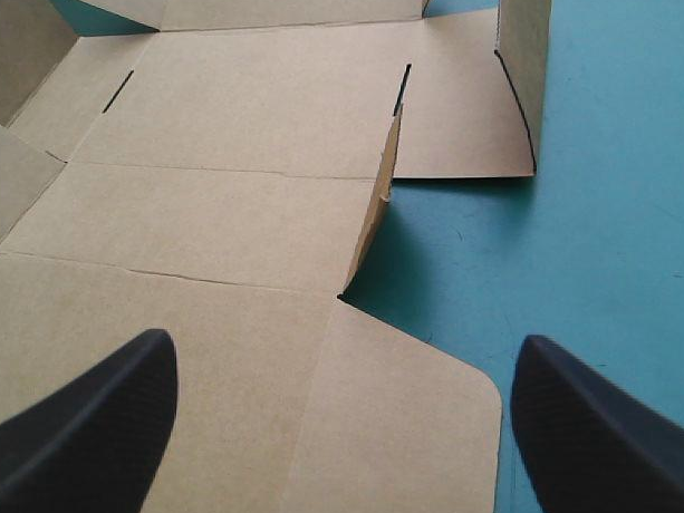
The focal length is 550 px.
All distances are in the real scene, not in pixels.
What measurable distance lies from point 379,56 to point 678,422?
33.5cm

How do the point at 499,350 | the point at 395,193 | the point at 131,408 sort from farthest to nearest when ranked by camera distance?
the point at 395,193
the point at 499,350
the point at 131,408

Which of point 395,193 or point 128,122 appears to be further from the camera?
point 128,122

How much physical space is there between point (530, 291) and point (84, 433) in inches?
10.66

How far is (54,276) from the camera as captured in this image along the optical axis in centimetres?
39.7

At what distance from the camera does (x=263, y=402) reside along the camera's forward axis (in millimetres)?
311

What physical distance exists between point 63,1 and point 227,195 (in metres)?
0.395

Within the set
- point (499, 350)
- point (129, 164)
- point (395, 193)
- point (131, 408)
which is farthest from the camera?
point (129, 164)

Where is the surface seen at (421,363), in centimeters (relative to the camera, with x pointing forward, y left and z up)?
(30.3, -4.3, -5.8)

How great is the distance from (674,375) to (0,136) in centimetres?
46.9

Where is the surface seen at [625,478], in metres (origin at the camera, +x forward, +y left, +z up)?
(0.081, -0.040, -0.031)

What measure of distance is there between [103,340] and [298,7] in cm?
35.2

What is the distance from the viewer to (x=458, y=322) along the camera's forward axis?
312 millimetres

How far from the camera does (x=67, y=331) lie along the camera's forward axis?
368 millimetres

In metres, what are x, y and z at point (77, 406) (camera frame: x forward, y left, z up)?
(0.087, 0.041, -0.023)

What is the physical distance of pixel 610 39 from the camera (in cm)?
40.7

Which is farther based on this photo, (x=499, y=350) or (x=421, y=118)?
(x=421, y=118)

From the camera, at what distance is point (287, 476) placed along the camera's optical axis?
0.942ft

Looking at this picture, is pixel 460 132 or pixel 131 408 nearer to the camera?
pixel 131 408

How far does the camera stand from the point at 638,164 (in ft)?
1.125

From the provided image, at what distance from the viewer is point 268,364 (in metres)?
0.323

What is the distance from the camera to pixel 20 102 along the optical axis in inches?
20.35

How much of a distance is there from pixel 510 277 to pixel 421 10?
27.4 centimetres
